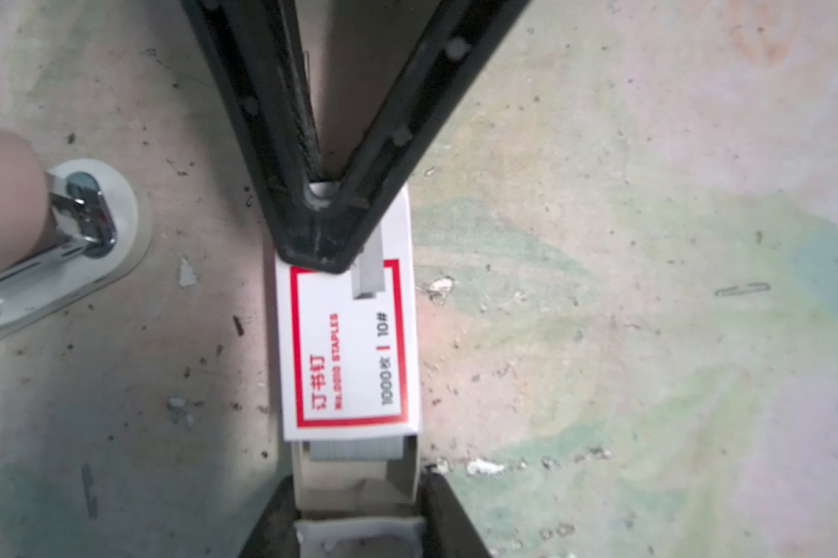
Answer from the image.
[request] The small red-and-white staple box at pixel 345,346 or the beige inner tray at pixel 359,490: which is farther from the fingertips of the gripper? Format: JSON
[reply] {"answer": "small red-and-white staple box"}
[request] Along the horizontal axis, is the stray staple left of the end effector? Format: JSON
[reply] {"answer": false}
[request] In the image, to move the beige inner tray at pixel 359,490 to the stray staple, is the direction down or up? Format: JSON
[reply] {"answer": "up"}
